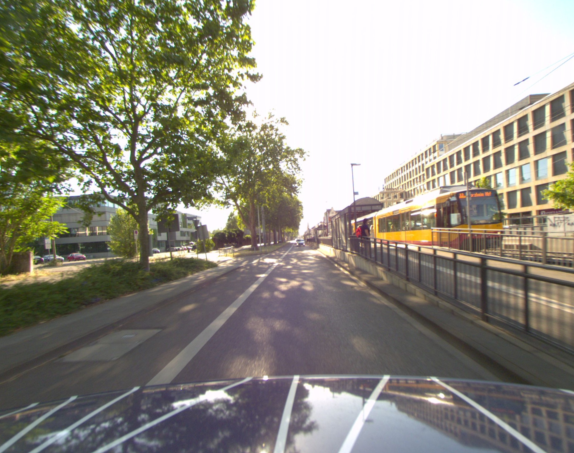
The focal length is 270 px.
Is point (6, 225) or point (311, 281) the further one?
point (6, 225)

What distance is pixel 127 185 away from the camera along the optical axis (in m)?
13.0

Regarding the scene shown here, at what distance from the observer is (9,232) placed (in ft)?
61.7

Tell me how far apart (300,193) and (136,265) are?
29821 mm

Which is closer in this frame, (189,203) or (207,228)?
(189,203)

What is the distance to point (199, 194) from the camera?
48.4ft

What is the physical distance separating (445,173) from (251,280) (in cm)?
6708

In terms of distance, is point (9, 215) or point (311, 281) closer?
point (311, 281)

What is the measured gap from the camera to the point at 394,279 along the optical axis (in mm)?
7388

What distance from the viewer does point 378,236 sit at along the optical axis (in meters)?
24.6

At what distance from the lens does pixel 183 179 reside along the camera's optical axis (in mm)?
11878

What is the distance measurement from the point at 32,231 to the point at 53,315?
60.5 ft

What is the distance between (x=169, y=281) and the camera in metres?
11.1

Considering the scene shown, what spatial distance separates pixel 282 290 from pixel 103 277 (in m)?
5.89

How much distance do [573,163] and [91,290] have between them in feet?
138

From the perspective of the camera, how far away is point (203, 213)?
1651 inches

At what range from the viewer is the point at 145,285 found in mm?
9792

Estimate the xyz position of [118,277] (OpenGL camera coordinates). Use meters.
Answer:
(-5.77, -1.79, -9.32)

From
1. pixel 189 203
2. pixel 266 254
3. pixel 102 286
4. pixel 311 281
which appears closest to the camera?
pixel 102 286

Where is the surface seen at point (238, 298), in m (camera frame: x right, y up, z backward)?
(-1.39, -2.11, -7.71)

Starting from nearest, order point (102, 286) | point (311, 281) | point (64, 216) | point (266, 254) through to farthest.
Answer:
point (102, 286)
point (311, 281)
point (266, 254)
point (64, 216)

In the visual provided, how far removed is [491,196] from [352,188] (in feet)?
21.6

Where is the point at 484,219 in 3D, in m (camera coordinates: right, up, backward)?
(9.35, 0.30, -12.27)
